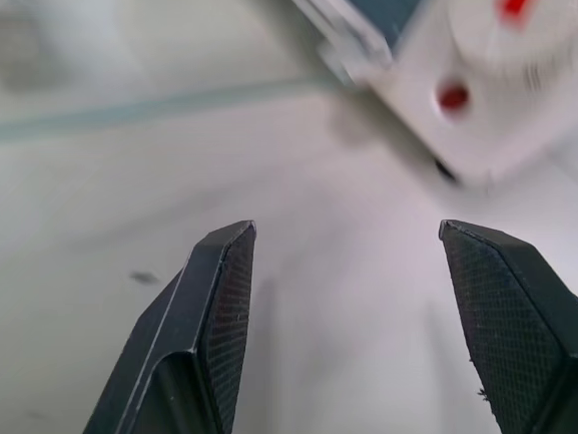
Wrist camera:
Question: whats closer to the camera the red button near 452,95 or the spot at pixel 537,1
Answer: The spot at pixel 537,1

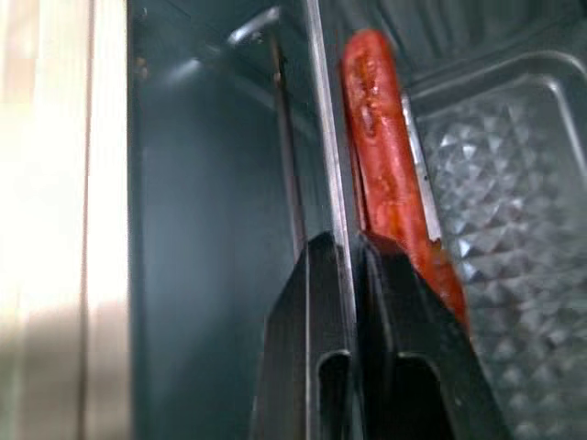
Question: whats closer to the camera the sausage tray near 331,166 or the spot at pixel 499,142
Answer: The sausage tray near 331,166

